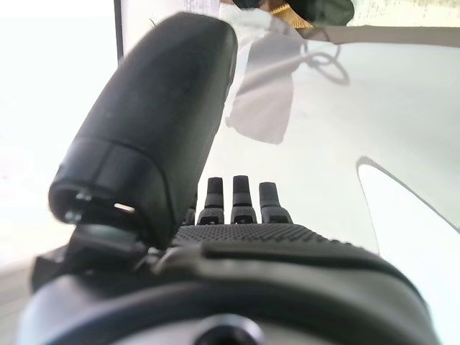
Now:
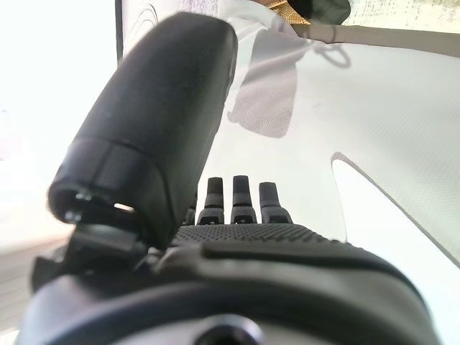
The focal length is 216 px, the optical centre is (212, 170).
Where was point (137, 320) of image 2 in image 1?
on the gripper
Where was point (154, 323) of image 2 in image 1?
on the gripper
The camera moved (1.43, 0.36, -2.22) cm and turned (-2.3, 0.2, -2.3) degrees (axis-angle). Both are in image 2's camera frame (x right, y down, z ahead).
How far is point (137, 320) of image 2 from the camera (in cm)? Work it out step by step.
Same point in image 1: it moves with the camera, so can't triangulate
Depth by eye ≈ 4.7 cm
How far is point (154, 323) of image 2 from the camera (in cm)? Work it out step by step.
Same point in image 1: it moves with the camera, so can't triangulate
Depth by eye ≈ 4.8 cm
